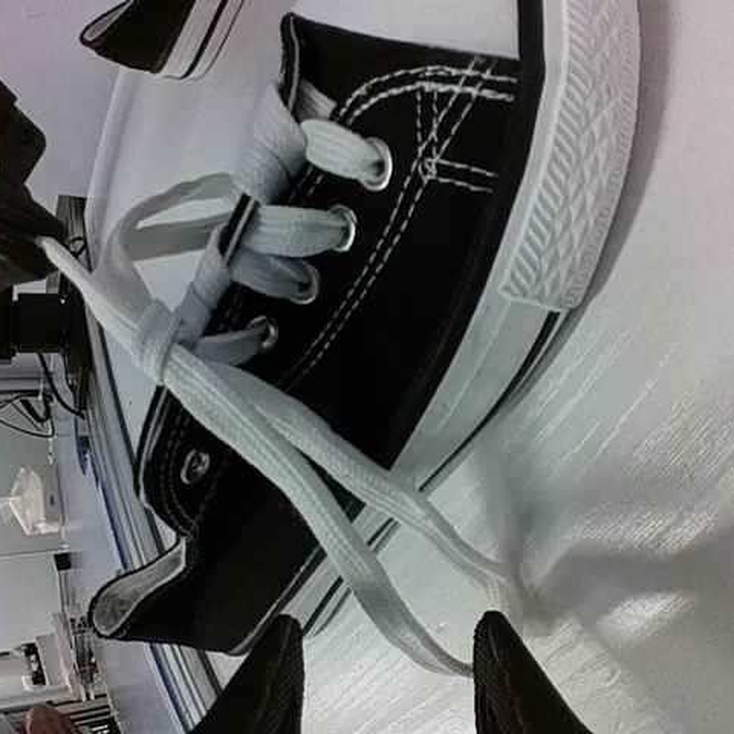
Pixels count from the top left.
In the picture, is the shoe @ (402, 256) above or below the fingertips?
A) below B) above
B)
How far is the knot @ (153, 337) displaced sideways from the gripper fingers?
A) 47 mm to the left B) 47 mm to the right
A)
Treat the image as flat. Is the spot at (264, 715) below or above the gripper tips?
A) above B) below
B)
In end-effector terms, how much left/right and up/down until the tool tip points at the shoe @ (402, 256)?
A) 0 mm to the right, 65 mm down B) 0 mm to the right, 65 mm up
B)
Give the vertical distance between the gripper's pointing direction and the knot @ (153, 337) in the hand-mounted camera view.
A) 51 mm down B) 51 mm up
B)
